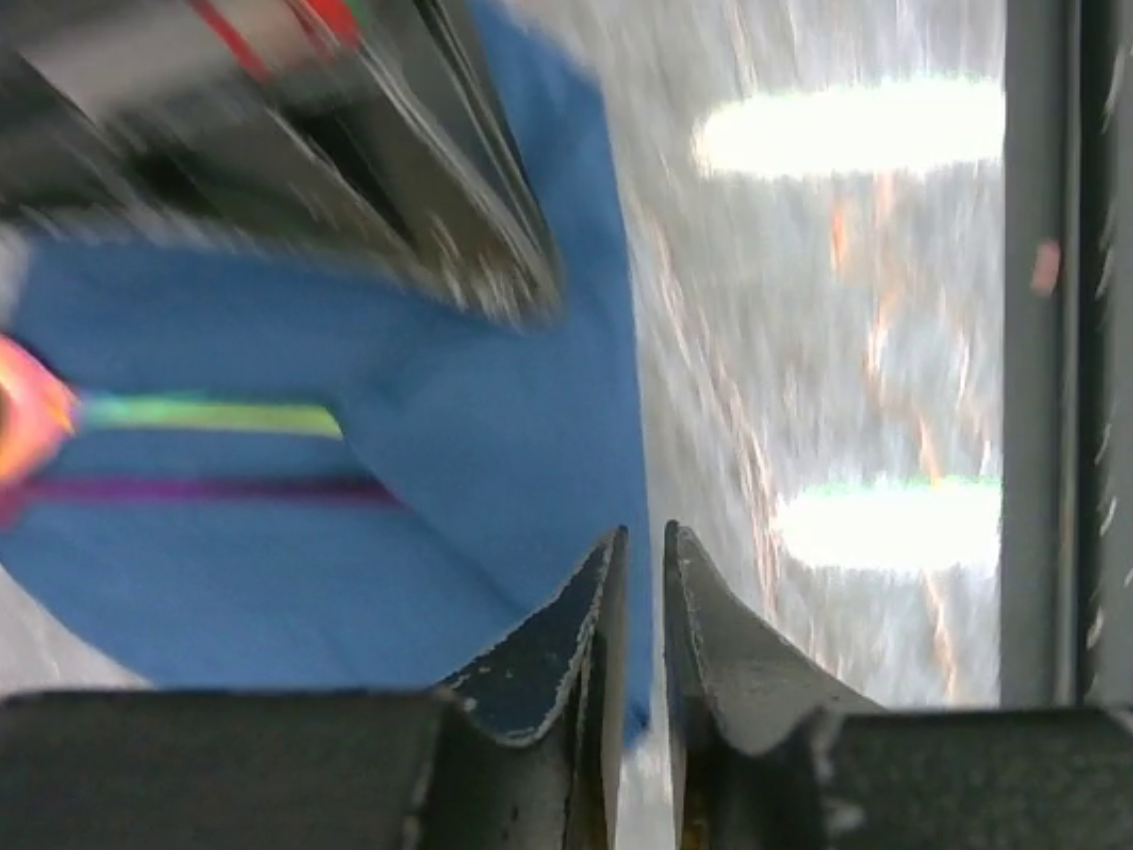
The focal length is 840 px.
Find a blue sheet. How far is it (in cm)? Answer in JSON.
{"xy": [501, 431], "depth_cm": 21.3}
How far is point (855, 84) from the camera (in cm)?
19.8
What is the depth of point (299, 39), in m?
0.122
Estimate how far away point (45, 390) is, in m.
0.216
